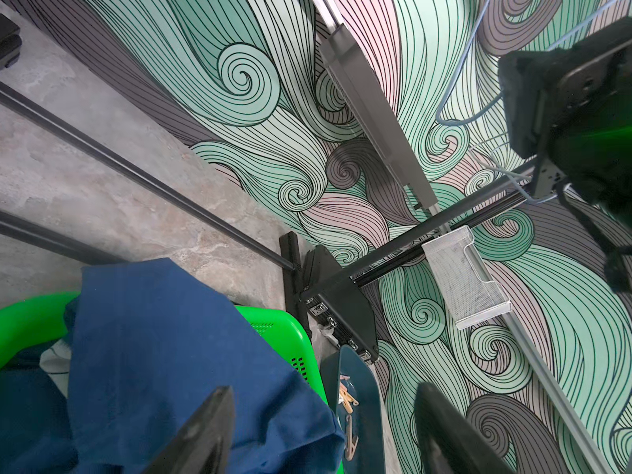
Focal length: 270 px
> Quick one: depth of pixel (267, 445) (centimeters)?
Close to 21.7cm.
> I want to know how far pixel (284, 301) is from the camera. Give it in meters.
Estimated at 0.608m.
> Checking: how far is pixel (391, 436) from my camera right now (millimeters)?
Its depth is about 744mm.
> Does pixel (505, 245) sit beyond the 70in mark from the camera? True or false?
false
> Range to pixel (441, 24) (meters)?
Around 0.534m.
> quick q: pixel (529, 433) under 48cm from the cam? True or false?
false
